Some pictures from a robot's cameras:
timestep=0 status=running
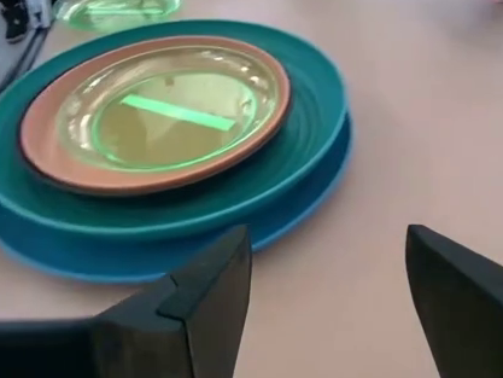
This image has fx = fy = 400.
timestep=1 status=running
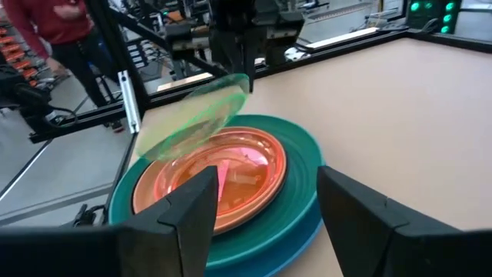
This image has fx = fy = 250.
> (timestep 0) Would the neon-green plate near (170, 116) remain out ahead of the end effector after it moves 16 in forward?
Nope.
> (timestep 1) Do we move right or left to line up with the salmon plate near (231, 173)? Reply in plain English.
Confirmed: left.
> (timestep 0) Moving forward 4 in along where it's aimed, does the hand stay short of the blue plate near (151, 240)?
Nope.
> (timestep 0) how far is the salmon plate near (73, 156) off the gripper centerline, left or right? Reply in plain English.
Something like 6.1 in to the left.
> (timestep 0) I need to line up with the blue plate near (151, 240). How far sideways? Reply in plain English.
3.4 in to the left.
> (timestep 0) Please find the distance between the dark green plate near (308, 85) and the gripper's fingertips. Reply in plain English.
Roughly 8.7 in.
